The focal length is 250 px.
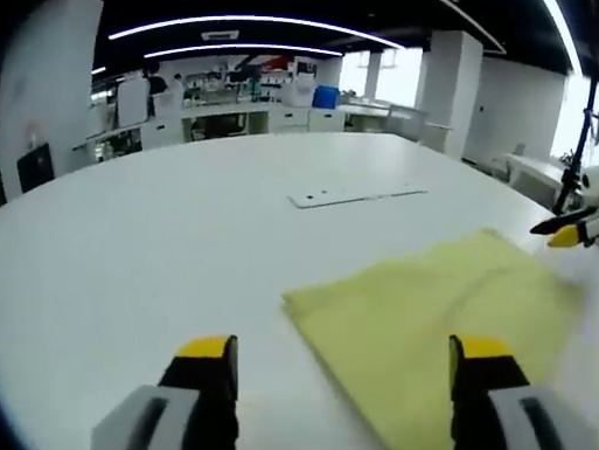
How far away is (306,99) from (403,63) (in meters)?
4.282

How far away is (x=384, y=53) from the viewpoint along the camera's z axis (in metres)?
5.018

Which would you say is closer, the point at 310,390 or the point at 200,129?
the point at 310,390

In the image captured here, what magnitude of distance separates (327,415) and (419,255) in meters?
0.224

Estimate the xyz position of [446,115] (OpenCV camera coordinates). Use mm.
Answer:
(2466, -1973, 3433)

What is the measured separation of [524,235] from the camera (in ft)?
1.117

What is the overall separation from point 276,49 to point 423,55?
3.790m

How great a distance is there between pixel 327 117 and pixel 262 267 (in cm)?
235.0

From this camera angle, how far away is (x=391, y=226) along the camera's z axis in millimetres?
350

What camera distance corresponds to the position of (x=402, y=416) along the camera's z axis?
0.121 meters

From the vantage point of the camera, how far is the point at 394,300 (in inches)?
8.60

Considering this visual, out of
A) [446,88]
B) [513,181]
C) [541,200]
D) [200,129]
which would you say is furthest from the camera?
[446,88]

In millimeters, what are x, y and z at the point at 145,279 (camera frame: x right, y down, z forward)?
(-179, 58, 237)

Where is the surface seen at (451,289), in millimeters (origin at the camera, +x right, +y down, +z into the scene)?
(165, 71, 227)

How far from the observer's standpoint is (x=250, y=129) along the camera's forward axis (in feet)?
8.899

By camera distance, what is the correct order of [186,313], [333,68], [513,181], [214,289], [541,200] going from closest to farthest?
[186,313] < [214,289] < [541,200] < [513,181] < [333,68]

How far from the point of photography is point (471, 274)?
247mm

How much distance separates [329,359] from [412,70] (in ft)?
20.478

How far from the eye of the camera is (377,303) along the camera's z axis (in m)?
0.217

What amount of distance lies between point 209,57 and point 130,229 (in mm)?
6764

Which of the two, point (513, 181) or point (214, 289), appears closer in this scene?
point (214, 289)

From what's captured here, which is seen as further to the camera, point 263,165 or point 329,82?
point 329,82

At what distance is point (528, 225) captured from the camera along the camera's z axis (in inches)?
14.94
